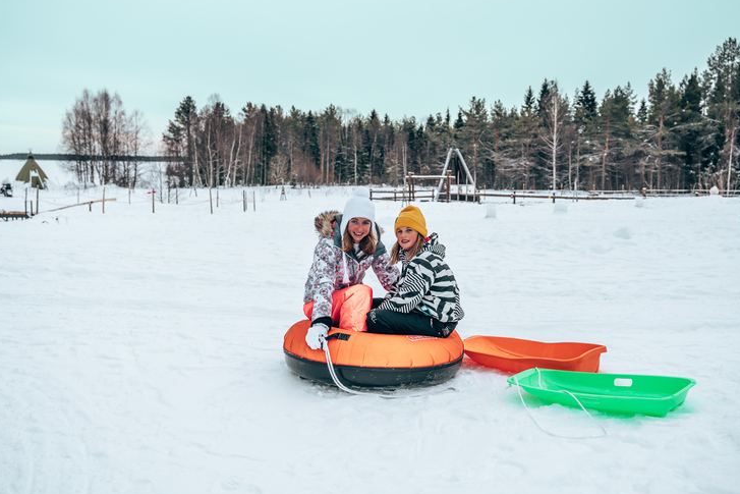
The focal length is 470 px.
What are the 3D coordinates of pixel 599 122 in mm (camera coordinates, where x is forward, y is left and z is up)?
(37101, -17927, 9723)

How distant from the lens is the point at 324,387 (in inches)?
136

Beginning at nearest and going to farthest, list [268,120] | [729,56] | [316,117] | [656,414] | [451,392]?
[656,414], [451,392], [729,56], [268,120], [316,117]

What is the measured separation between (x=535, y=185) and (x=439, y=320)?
136 ft

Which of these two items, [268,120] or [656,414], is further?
[268,120]

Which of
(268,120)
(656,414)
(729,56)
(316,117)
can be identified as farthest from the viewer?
(316,117)

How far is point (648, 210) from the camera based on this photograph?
53.5 ft

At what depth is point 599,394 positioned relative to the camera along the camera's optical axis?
2.94m

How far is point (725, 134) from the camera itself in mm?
30615

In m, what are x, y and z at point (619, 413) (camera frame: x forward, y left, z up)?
(2.85, -1.50, -1.00)

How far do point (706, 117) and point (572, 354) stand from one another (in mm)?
36357

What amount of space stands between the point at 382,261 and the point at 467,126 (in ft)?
132

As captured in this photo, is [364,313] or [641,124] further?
[641,124]

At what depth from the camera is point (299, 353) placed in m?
3.37

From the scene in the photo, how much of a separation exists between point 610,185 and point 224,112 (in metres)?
32.1

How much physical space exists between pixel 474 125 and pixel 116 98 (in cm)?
2855

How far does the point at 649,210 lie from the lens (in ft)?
53.4

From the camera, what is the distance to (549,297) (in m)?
6.25

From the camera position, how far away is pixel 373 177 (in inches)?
1989

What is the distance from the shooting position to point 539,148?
37.8 metres

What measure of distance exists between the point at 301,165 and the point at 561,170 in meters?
22.6

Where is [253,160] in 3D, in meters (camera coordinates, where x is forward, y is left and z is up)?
(42.66, 10.48, 7.81)
